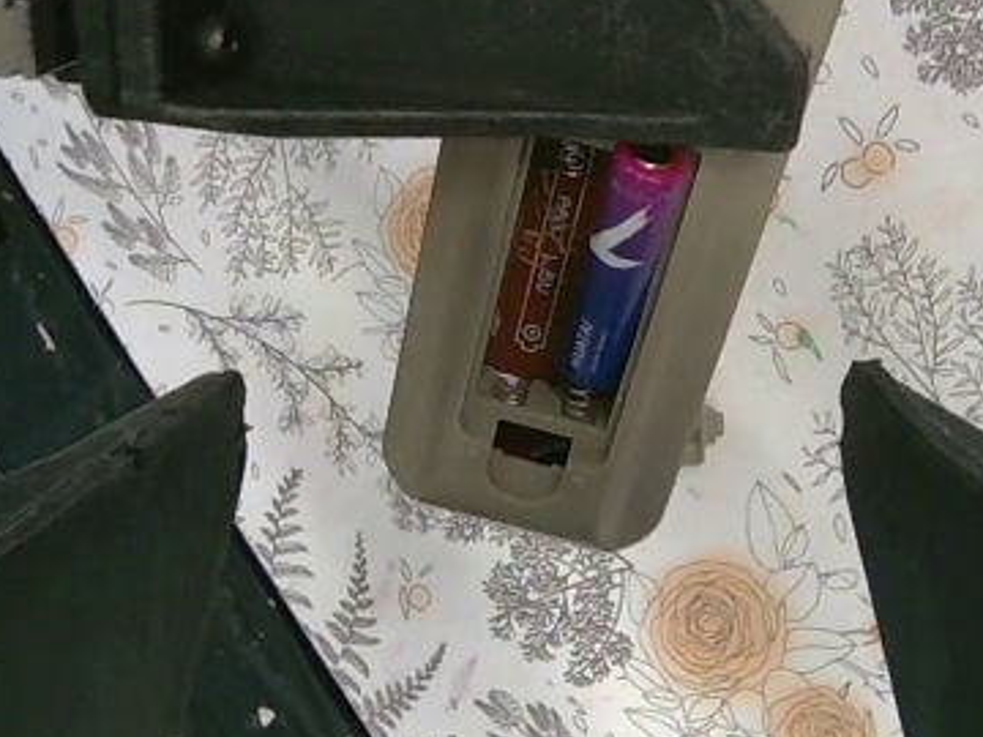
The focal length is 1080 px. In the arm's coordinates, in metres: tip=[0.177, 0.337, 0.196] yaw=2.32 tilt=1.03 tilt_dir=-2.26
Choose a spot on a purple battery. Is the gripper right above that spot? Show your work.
Purple battery: at (645, 178)
Where the gripper would land: (567, 399)
Gap right in the image ≈ 0.015 m
Gap up in the image ≈ 0.030 m
Image right, in the arm's axes = (cos(yaw), sin(yaw)) = (cos(2.32), sin(2.32)) = (-0.681, 0.732)
Image up, in the arm's axes = (-sin(yaw), cos(yaw)) = (-0.732, -0.681)
Move = gap right * image right + gap up * image up = 0.015 * (-0.681, 0.732) + 0.030 * (-0.732, -0.681) = (-0.032, -0.009) m
Goal = tip + move = (0.177, 0.337) + (-0.032, -0.009) = (0.145, 0.328) m
Length of the move = sqrt((-0.032)^2 + (-0.009)^2) = 0.033 m
Lined up (within 0.02 m)? 0.033 >= 0.02, so no
